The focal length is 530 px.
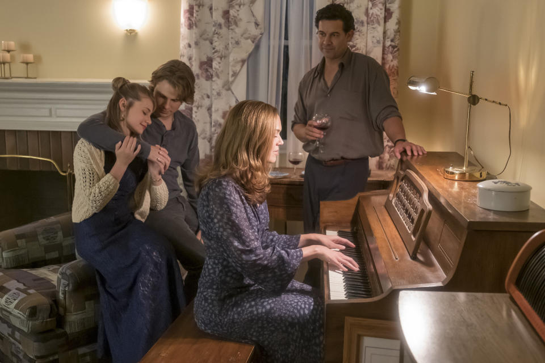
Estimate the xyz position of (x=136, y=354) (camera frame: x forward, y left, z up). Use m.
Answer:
(2.22, 0.56, -0.72)

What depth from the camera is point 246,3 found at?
135 inches

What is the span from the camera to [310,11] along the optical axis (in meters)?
3.46

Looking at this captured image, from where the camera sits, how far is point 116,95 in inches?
93.1

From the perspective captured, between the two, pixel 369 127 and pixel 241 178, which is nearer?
pixel 241 178

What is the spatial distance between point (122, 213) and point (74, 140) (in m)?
1.56

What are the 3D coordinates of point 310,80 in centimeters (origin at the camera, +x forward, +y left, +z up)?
(300, -21, 57)

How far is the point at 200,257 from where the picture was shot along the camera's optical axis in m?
2.50

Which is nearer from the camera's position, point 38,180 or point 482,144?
point 482,144

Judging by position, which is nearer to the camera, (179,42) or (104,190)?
(104,190)

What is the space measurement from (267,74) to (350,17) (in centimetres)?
91

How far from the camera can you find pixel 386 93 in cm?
277

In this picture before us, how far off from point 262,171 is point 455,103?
1482 mm

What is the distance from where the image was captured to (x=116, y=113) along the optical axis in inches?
93.0

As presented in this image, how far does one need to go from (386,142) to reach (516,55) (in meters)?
1.41

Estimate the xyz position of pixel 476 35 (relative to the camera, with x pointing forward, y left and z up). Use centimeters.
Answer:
(252, -96, 69)

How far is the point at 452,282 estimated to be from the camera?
136 centimetres

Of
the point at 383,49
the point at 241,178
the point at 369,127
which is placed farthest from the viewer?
the point at 383,49

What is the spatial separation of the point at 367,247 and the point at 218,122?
6.22 feet

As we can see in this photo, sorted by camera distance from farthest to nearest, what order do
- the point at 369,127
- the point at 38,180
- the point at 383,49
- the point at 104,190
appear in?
1. the point at 38,180
2. the point at 383,49
3. the point at 369,127
4. the point at 104,190

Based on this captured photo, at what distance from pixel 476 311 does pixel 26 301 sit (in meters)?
1.90

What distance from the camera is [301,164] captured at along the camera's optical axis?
3.60 meters

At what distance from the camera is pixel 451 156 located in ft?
7.95
